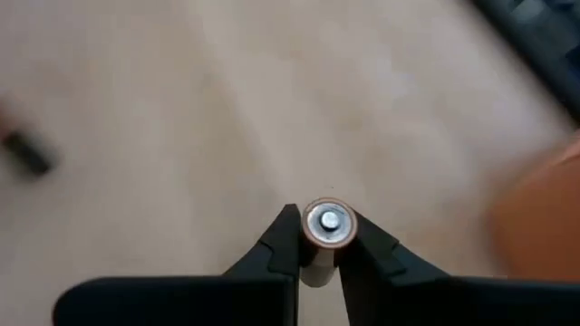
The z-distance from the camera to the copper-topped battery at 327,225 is 8.2cm.
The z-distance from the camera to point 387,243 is 7.4cm.
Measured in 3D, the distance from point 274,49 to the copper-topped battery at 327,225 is 16.3cm.
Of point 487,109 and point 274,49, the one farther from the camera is point 487,109.
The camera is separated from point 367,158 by 19.2cm.
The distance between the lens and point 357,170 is 18.5cm.
